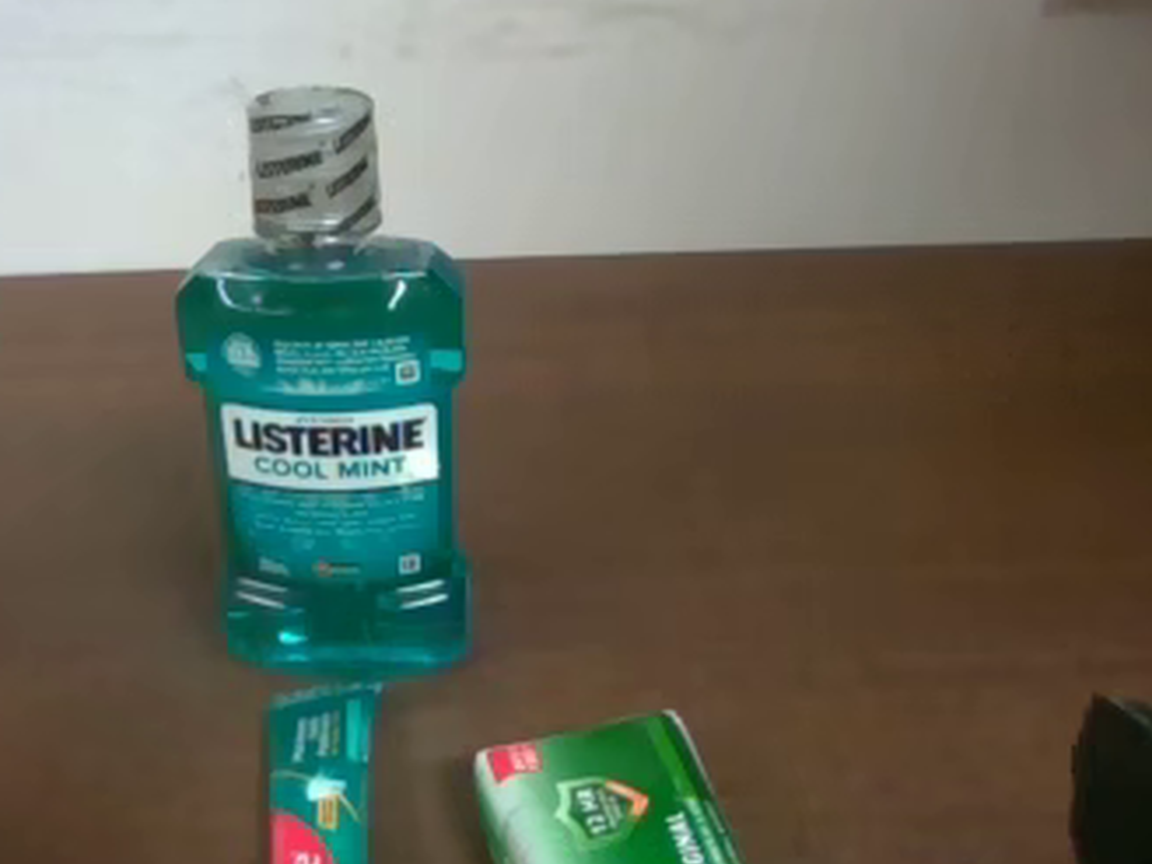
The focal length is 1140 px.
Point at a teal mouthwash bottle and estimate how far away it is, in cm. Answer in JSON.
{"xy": [323, 302], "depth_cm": 28.6}
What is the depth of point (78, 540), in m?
0.408
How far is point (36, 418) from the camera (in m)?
0.483
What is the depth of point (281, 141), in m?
0.270
